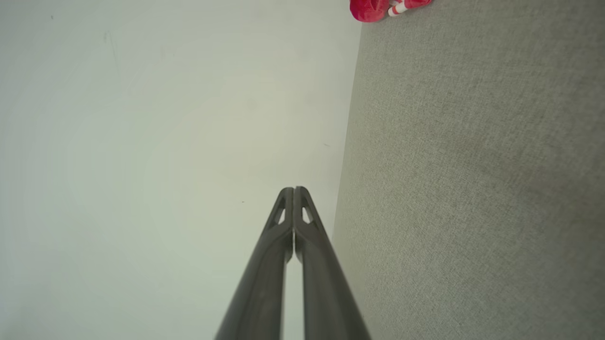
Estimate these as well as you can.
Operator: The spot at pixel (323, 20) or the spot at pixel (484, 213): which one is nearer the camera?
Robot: spot at pixel (484, 213)
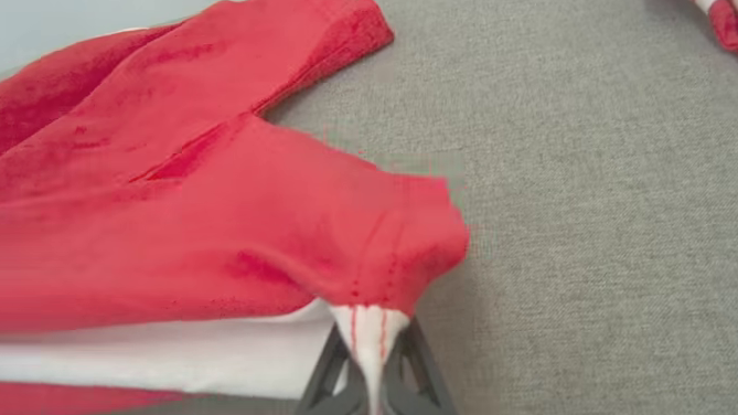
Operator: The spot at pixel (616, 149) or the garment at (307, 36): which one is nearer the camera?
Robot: spot at pixel (616, 149)
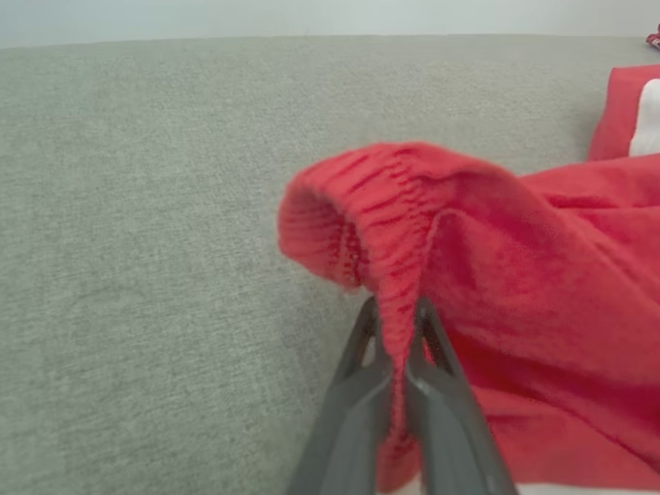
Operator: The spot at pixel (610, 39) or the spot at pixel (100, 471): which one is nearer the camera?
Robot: spot at pixel (100, 471)
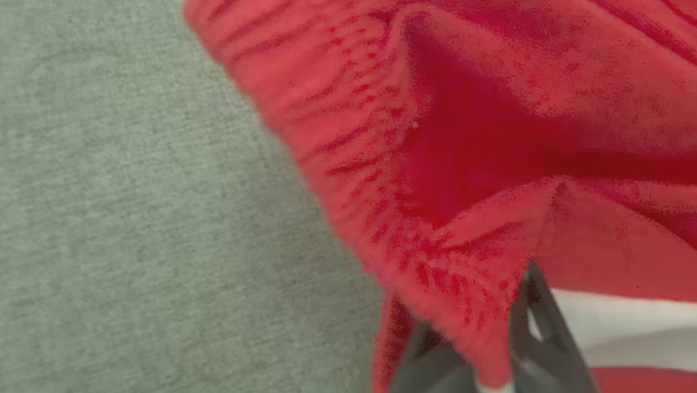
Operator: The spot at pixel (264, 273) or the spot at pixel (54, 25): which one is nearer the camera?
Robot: spot at pixel (264, 273)
